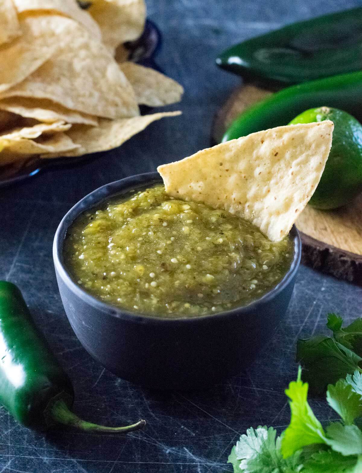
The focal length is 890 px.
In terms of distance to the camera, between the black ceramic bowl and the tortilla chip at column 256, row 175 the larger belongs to the tortilla chip.
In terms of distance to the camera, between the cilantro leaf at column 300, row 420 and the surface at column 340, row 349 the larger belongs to the surface at column 340, row 349.
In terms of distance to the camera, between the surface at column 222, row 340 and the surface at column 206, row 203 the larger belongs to the surface at column 206, row 203.
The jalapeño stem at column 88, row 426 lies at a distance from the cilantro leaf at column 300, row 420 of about eighty-nine millimetres.
